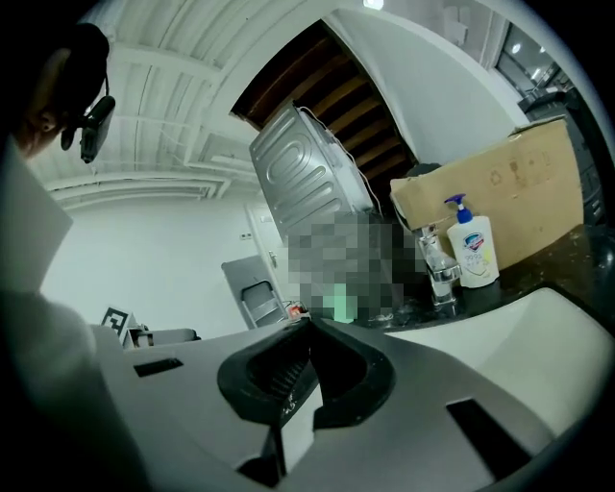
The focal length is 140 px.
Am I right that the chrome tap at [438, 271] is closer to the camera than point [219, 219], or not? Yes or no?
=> Yes.
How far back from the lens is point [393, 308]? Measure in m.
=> 0.317 metres.
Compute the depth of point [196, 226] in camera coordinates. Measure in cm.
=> 176.5 centimetres.
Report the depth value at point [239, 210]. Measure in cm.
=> 243.0 centimetres.
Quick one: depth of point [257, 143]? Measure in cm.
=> 86.8 centimetres.
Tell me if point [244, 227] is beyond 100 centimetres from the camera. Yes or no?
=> Yes.
